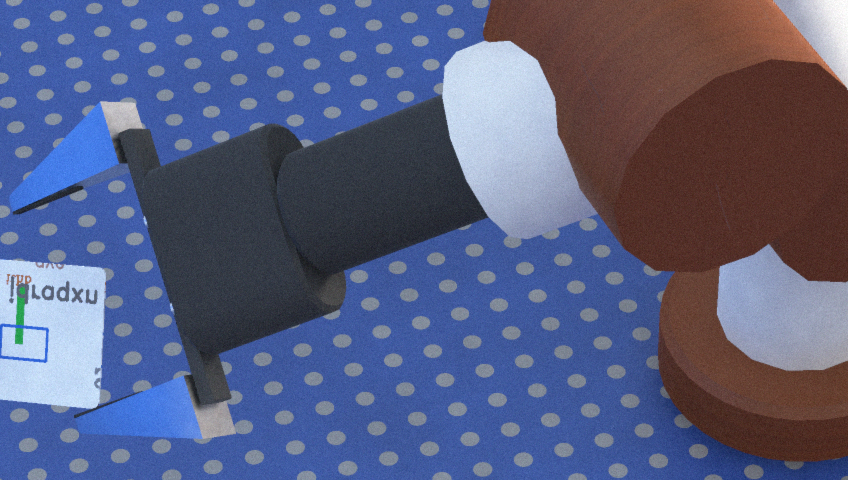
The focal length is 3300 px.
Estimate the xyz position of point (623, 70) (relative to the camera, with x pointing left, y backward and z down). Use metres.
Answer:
(-0.067, -1.114, -0.057)

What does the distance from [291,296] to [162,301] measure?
339mm

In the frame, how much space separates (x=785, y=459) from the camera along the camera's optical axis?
1454mm

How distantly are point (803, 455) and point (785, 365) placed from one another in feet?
0.133

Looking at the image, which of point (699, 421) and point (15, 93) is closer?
point (699, 421)

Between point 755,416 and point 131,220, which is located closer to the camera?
point 755,416

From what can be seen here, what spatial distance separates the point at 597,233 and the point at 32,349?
0.378 meters

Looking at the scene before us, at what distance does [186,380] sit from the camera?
1.229 metres

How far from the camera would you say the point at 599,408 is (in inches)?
58.43

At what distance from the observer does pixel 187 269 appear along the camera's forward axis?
1220 millimetres

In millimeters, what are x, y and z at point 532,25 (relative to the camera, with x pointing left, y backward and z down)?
(-38, -1151, -75)

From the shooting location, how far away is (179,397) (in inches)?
48.45

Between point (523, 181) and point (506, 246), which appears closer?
point (523, 181)

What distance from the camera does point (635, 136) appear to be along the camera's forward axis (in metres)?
1.104

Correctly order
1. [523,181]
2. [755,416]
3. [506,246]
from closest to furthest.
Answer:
[523,181] → [755,416] → [506,246]

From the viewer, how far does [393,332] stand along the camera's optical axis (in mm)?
1520

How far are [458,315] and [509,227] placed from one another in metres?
0.357

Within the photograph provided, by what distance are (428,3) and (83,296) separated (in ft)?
1.532

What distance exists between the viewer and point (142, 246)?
156.3 centimetres

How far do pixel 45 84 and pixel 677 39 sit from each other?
60.1cm

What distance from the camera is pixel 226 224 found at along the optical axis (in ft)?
3.981

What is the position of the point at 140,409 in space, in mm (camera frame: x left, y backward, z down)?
(107, -1242, 64)

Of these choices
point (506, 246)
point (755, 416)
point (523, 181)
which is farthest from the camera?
point (506, 246)
